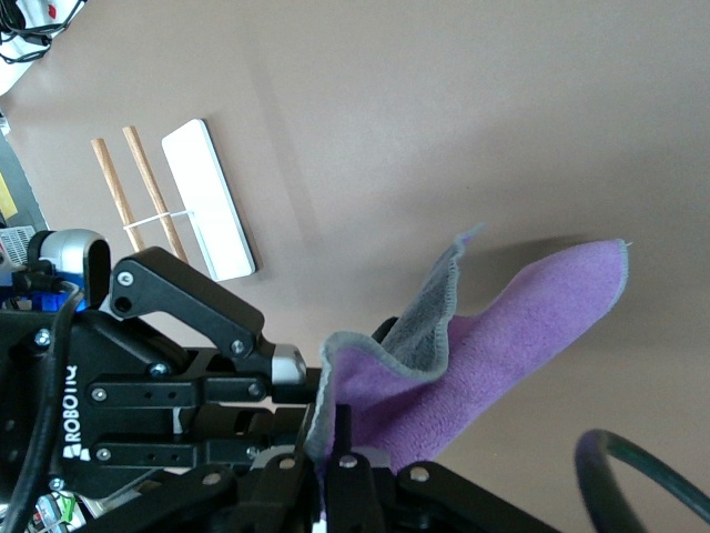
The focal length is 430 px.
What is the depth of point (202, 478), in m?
0.108
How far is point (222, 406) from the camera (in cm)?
21.9
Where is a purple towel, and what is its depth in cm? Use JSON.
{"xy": [413, 402], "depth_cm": 20.1}
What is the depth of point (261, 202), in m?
0.613
